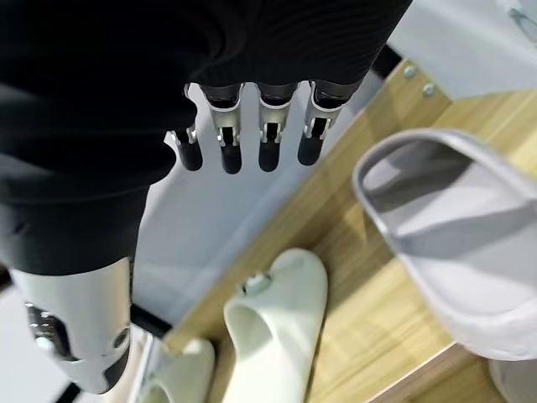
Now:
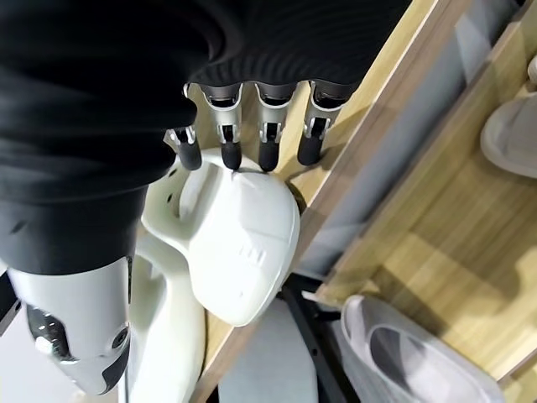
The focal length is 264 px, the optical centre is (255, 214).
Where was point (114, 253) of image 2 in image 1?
on the gripper
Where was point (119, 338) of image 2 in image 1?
on the gripper
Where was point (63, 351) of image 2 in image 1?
on the gripper
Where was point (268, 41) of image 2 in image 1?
on the gripper
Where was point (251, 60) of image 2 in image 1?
on the gripper
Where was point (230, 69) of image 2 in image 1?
on the gripper
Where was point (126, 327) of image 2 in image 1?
on the gripper
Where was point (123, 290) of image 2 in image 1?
on the gripper
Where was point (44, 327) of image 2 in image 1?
on the gripper
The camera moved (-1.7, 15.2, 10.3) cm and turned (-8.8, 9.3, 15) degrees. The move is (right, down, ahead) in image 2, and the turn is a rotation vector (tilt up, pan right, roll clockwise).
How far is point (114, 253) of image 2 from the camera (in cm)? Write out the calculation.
In image 1: it moves with the camera, so can't triangulate
Depth ≈ 7.0 cm
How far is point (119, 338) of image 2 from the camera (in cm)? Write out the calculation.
In image 1: it moves with the camera, so can't triangulate
Depth ≈ 8.6 cm
